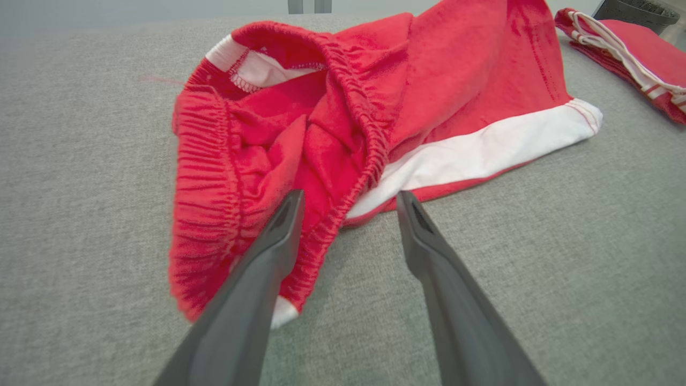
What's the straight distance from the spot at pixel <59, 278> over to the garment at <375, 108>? around 15.6cm
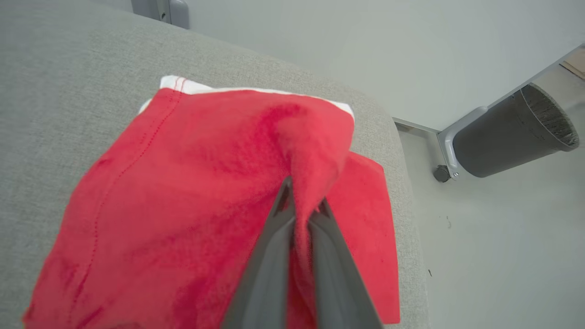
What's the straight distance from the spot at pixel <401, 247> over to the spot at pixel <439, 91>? around 64.6cm
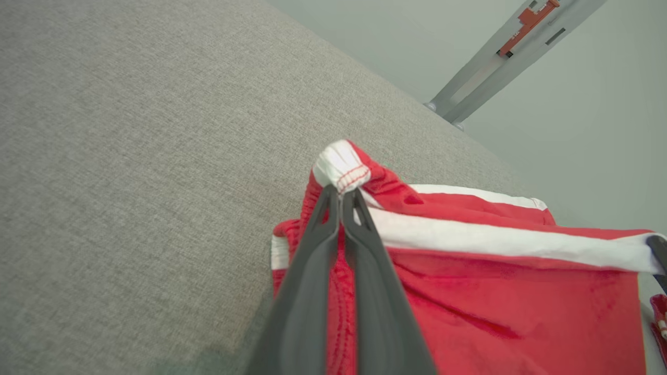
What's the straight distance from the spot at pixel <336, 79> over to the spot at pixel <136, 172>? around 19.0cm
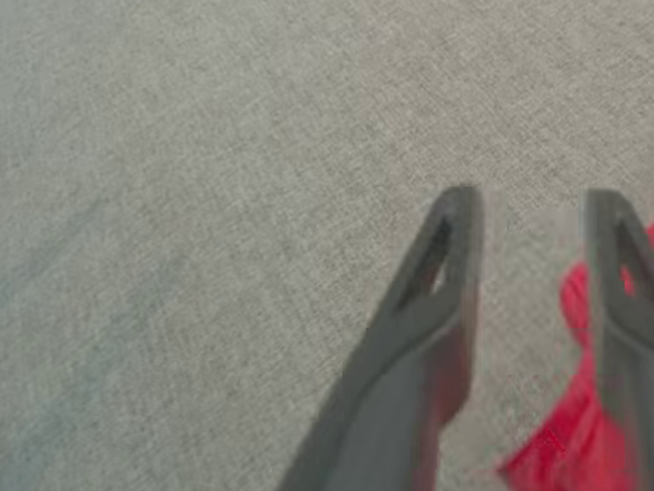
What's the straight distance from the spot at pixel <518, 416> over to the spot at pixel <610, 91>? around 9.8cm
